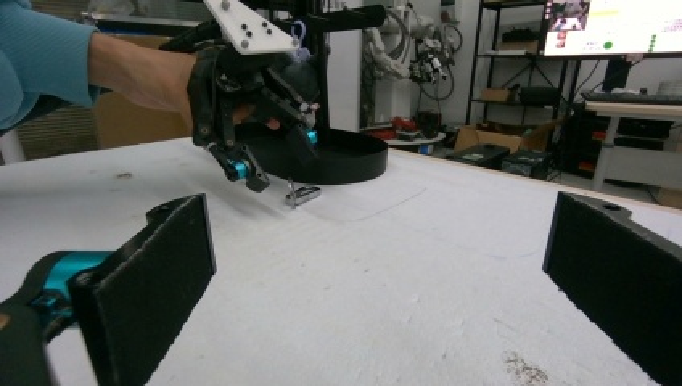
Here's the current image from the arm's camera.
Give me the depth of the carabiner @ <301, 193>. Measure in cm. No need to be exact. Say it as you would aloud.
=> Thirty-six centimetres.
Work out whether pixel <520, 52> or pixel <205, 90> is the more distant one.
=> Pixel <520, 52>.
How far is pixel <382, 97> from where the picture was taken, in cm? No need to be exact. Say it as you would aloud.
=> Three hundred fourteen centimetres.
